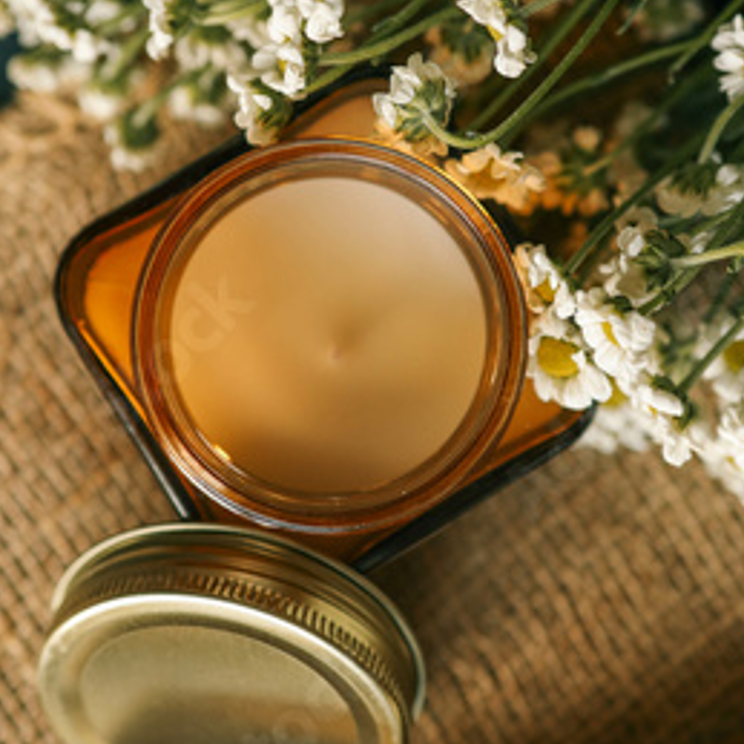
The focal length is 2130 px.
Input: Would a ruler show the candle jar rim as wider than 5.6 in? (yes/no)
Output: no
Input: Does the white candle wax fit in 1.2 in of space side to side? (yes/no)
Output: no
Input: Measure the straight-line distance from the candle jar rim located at (475,415) to the white candle wax located at (326,334). Report lengths in inches.
Output: The direct distance between the candle jar rim located at (475,415) and the white candle wax located at (326,334) works out to 1.2 in.
Input: What's the camera's distance to the gold metal lid? Report lengths in inches.
Output: The distance between the lens and the gold metal lid is 15.6 in.
Input: what depth is the candle jar rim at
Report lengths in inches.
Output: The photo places the candle jar rim at a depth of 14.9 in.
